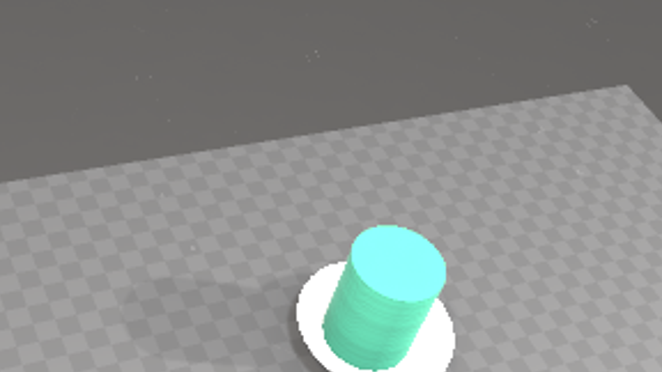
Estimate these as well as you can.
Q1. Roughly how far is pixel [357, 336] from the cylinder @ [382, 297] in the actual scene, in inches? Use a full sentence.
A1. Taking depth into account, pixel [357, 336] and the cylinder @ [382, 297] are 1.3 inches apart.

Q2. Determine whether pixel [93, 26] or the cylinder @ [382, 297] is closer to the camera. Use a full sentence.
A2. In this photo, of pixel [93, 26] and the cylinder @ [382, 297], the one closer to the camera is the cylinder @ [382, 297].

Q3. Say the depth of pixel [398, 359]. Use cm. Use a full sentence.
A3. In camera coordinates, pixel [398, 359] has a depth of 49.9 centimeters.

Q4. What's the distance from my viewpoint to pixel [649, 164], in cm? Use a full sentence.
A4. In camera coordinates, pixel [649, 164] has a depth of 67.6 centimeters.

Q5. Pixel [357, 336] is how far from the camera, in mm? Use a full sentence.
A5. In camera coordinates, pixel [357, 336] has a depth of 482 millimeters.

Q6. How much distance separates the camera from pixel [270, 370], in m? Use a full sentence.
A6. From the viewpoint of this photo, pixel [270, 370] is 0.489 meters away.

